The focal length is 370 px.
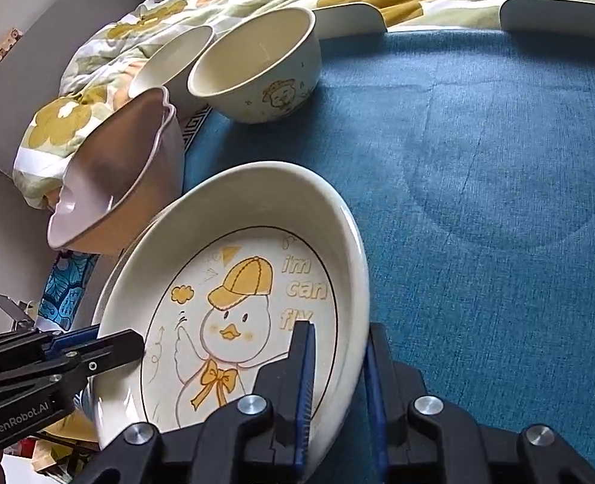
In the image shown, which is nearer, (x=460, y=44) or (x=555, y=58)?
(x=555, y=58)

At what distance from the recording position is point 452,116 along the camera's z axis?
22.7cm

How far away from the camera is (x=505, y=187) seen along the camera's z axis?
0.622 ft

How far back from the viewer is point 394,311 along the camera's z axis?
189mm

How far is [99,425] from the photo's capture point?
0.15m

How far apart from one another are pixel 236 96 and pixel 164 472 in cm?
24.5

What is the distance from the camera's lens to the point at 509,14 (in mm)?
222

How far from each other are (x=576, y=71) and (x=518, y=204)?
0.14 metres

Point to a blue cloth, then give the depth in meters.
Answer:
(515, 204), 0.183 meters

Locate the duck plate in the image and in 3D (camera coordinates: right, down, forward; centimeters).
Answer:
(239, 312), at (-2.7, 3.2, 16.4)

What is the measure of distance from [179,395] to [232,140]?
0.23m

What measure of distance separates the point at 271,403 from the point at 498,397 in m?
0.13

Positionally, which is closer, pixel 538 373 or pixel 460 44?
pixel 538 373

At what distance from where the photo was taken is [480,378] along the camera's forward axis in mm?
154

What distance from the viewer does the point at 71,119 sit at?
0.90 m

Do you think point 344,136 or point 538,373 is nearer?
point 538,373

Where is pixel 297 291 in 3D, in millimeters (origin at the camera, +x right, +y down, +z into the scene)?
(0, 20, 152)

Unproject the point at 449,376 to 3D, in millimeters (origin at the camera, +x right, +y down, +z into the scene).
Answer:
(73, 66, 161)

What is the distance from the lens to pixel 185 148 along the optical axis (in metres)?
0.35
